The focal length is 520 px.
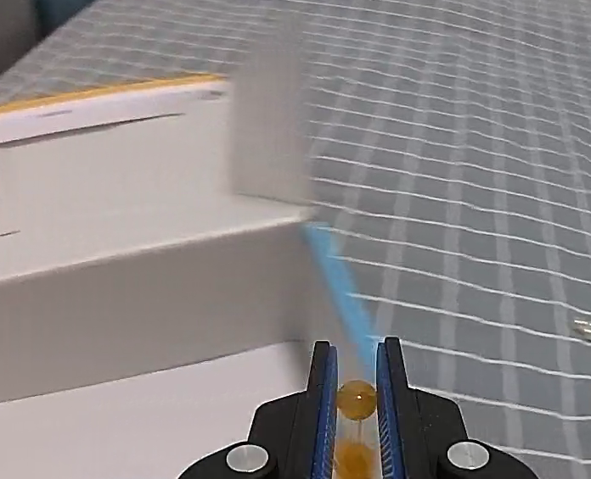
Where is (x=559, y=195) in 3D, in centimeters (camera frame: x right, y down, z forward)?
(28.7, -4.9, 51.9)

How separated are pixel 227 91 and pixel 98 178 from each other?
0.145 metres

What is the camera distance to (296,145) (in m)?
0.296

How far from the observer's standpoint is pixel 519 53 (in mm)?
780

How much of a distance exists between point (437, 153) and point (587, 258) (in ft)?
0.668

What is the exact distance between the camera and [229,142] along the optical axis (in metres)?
0.490

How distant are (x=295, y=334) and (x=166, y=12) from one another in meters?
0.679

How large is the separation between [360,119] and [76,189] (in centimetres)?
33.5

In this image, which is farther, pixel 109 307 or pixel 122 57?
pixel 122 57

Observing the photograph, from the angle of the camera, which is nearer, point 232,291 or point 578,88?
point 232,291

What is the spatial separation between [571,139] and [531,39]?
1.002 ft

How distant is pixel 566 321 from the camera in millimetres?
388

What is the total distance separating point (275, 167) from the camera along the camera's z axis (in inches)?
13.74

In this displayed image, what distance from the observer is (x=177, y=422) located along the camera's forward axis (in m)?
0.320

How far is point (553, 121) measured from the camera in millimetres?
632

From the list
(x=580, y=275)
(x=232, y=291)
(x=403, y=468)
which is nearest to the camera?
(x=403, y=468)

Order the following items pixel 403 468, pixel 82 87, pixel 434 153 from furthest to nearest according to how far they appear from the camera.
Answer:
pixel 82 87 > pixel 434 153 > pixel 403 468

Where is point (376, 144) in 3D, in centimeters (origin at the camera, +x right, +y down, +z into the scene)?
(8.9, -10.6, 57.0)

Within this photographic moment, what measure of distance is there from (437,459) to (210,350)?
28.3cm

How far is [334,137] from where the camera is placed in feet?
1.890

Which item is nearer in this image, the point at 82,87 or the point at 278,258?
the point at 278,258

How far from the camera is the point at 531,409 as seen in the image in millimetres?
330

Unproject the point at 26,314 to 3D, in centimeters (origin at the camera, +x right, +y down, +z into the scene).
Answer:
(-15.1, 4.1, 26.3)
